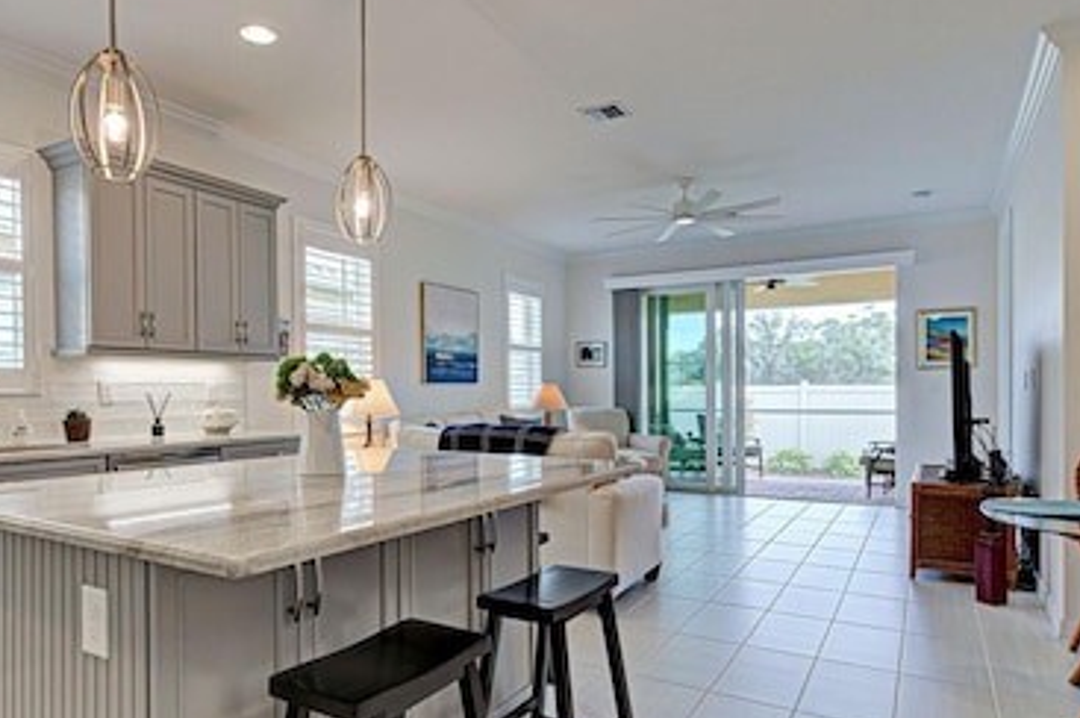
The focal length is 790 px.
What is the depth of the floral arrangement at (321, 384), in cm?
226.4
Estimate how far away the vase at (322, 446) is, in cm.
238.3
